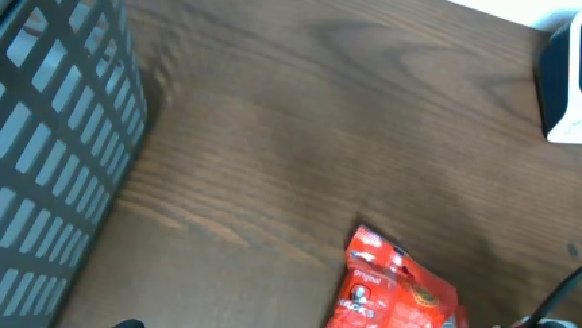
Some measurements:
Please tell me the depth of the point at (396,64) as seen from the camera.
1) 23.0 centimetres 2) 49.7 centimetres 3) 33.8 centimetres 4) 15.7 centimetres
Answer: 2
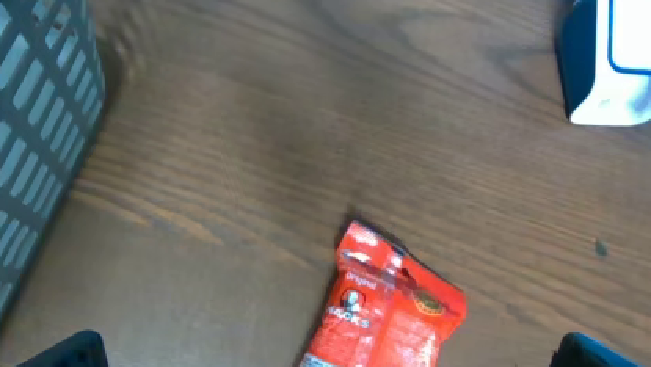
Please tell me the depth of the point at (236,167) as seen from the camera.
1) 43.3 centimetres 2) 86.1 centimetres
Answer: 1
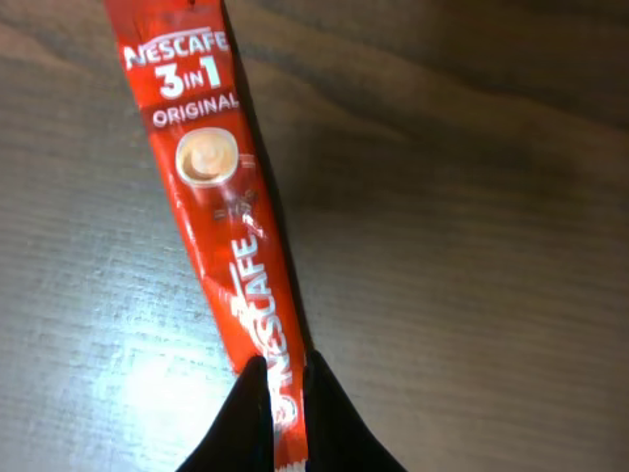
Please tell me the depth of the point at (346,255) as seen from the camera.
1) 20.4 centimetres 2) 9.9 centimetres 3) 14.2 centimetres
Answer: 3
